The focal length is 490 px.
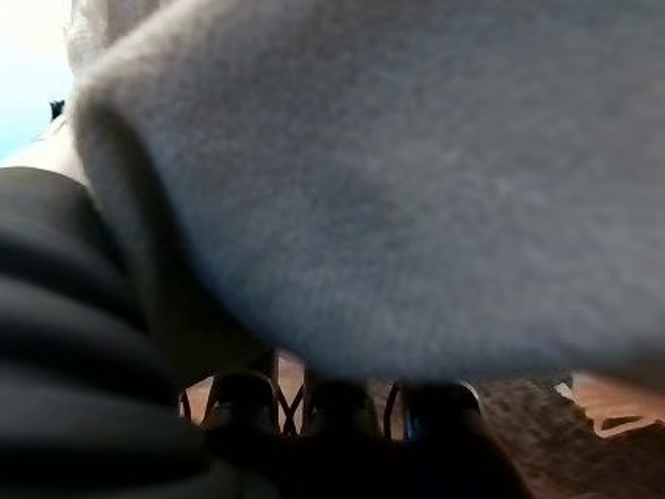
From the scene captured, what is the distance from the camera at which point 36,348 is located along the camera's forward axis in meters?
0.048

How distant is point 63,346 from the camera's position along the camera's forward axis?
49 mm

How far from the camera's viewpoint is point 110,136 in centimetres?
5.8

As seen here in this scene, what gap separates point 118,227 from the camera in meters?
0.061

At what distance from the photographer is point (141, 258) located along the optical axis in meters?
0.063

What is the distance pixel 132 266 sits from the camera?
0.063 meters

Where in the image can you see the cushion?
(467, 108)
